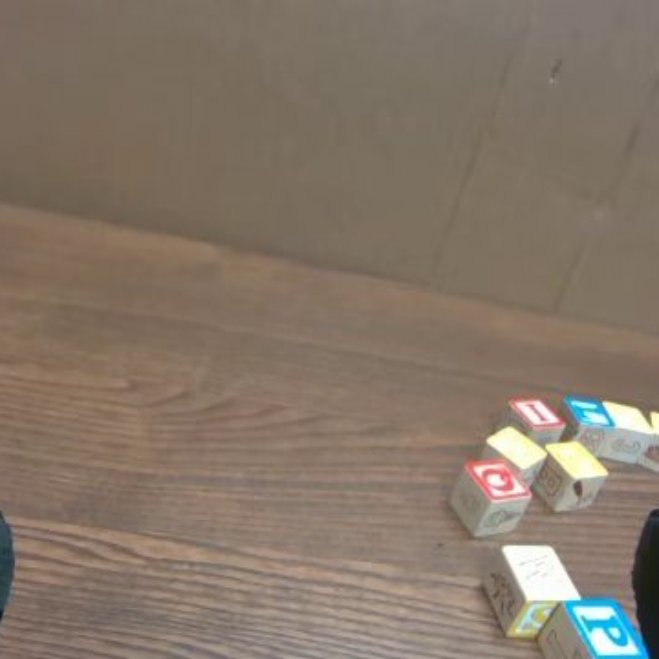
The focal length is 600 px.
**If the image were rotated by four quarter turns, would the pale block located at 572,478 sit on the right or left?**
right

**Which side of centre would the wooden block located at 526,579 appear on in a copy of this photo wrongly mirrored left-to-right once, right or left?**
left

